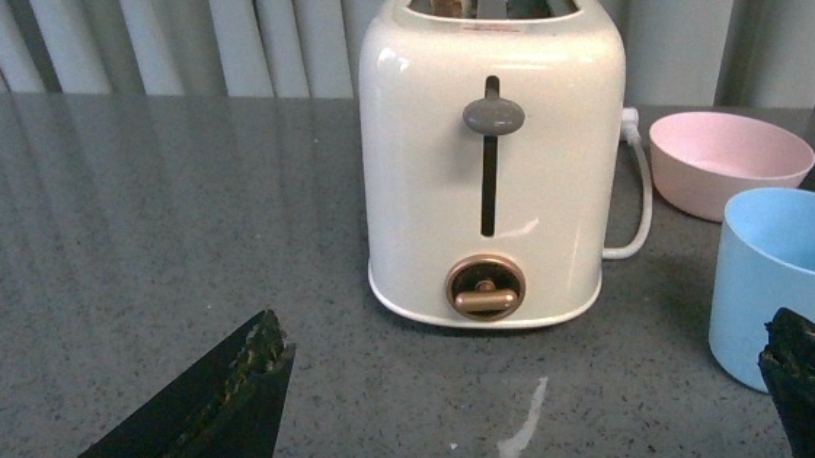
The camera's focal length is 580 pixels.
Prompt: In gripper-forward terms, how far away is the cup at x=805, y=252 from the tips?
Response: Along the gripper's pointing direction, the cup at x=805, y=252 lies ahead of the fingertips by 17.1cm.

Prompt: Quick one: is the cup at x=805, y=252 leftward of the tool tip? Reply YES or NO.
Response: NO.

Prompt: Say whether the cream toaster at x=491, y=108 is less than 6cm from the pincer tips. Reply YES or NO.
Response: NO.

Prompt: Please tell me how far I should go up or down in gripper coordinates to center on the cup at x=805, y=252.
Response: The up/down move of the end effector in its own frame that lines it up with the cup at x=805, y=252 is 10.8cm down.

